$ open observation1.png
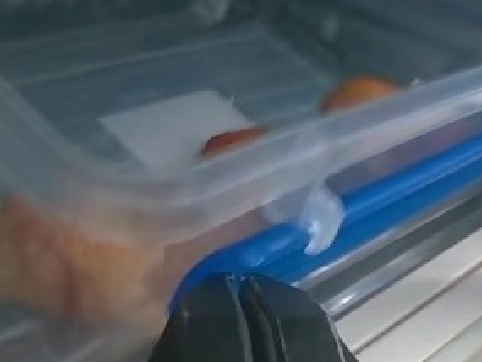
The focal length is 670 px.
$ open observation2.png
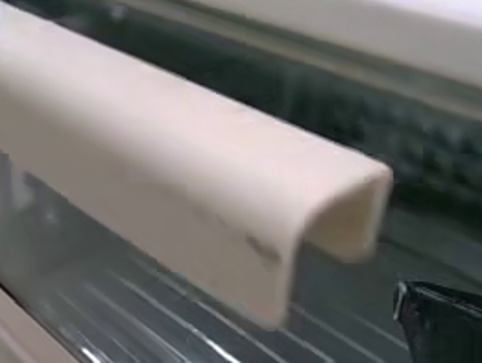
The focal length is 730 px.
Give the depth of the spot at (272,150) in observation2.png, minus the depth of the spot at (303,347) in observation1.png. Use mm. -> 53 millimeters
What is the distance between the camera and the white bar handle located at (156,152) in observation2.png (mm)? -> ~131 millimeters
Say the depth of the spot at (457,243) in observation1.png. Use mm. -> ~254 millimeters
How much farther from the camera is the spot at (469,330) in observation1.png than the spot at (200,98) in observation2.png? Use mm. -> 83 millimeters
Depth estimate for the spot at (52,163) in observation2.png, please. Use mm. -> ~161 millimeters
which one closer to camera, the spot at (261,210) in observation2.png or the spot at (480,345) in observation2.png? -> the spot at (480,345) in observation2.png
